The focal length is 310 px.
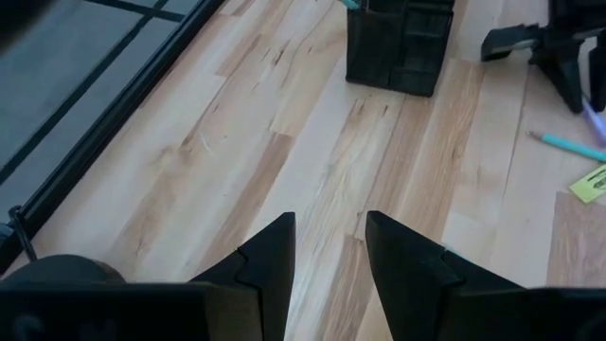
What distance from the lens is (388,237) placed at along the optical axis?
0.084m

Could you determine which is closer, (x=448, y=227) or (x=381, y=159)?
(x=448, y=227)

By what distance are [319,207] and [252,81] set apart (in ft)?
0.660

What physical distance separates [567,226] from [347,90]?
26.3 centimetres

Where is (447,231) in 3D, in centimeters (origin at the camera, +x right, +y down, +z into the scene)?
(13.4, 5.5, 28.8)

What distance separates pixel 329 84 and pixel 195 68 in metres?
0.195

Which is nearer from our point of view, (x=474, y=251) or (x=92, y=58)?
(x=474, y=251)

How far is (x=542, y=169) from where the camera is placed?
11.98 inches

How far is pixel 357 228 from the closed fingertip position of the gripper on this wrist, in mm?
198

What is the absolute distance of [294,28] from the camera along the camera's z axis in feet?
1.468

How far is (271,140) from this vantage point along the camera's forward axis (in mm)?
360

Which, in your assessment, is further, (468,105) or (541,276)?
(468,105)

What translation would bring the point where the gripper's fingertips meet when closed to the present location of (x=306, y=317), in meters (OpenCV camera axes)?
(-0.009, 0.108, 0.160)

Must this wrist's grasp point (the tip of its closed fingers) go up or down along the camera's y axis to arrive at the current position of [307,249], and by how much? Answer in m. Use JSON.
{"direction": "down", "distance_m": 0.054}

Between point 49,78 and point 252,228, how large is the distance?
2182mm

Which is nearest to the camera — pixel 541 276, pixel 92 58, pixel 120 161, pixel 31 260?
pixel 541 276

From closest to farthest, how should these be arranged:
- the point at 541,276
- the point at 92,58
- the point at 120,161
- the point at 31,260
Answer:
the point at 541,276 < the point at 31,260 < the point at 120,161 < the point at 92,58

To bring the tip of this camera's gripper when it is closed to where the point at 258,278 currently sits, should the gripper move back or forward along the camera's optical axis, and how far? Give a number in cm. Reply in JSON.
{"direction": "back", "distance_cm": 4.8}

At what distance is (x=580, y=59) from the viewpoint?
359mm

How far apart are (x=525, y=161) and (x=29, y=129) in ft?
7.141

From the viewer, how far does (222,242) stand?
311 mm

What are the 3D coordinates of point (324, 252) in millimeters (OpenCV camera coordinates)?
(18, 75, 294)

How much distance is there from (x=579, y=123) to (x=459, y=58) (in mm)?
147

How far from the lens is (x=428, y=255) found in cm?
7.1

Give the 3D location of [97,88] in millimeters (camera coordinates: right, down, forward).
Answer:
(-1171, -480, 1709)

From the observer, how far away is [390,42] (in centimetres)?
31.6

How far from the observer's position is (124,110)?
0.399 meters
